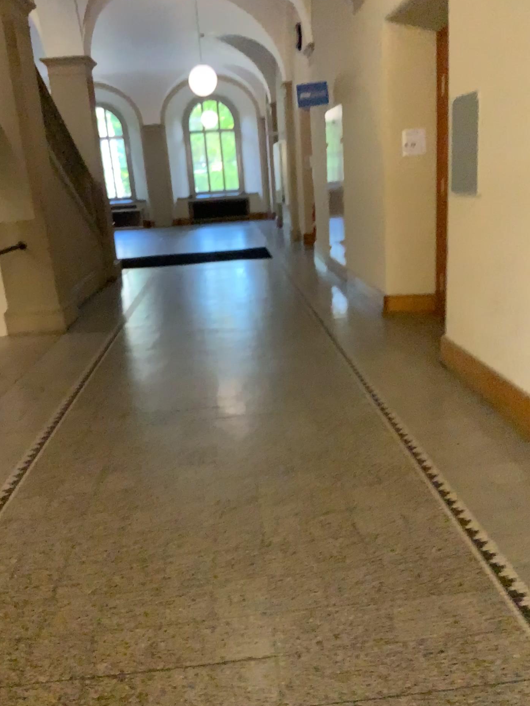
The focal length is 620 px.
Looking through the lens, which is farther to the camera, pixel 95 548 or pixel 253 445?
pixel 253 445

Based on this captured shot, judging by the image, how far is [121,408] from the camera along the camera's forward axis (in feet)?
13.5

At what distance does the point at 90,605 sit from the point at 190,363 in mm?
2830

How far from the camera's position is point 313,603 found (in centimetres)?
216

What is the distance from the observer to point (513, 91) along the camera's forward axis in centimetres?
313

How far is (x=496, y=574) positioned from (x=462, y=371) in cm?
210

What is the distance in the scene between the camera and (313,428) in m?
3.61

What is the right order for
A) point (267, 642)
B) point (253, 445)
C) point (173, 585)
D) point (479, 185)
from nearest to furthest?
point (267, 642) → point (173, 585) → point (253, 445) → point (479, 185)

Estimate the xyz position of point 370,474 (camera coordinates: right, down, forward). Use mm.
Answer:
(516, 593, 3017)

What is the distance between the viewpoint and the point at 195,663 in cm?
194

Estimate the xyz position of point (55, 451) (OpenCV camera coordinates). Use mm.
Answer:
(-1197, 564, 3538)

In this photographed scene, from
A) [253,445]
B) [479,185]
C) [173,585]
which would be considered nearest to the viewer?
[173,585]

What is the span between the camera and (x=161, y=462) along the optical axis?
3303mm

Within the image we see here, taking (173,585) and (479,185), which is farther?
(479,185)

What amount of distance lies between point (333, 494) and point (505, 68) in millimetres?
2374

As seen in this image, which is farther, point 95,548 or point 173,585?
point 95,548

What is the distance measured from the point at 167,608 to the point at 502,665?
110 centimetres

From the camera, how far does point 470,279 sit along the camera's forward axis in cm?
395

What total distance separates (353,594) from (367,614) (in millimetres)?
109

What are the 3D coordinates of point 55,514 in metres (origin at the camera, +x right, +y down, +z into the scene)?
(-0.97, 0.75, 2.86)

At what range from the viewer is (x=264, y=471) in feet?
10.3

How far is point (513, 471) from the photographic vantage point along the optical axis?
296cm

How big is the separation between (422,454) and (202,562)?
133 cm
